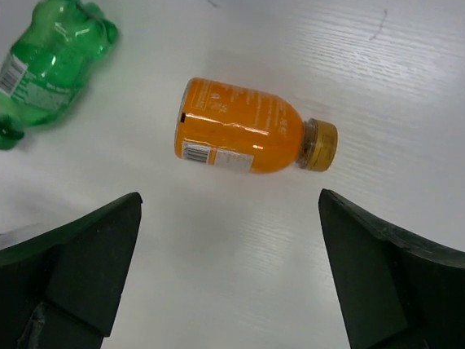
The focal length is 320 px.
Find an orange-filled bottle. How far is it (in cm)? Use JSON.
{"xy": [234, 128], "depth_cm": 21.6}
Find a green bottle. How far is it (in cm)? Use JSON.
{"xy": [48, 65], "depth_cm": 25.4}
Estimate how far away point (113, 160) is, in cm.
31.4
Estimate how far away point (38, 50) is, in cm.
25.1
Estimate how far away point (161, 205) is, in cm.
31.1
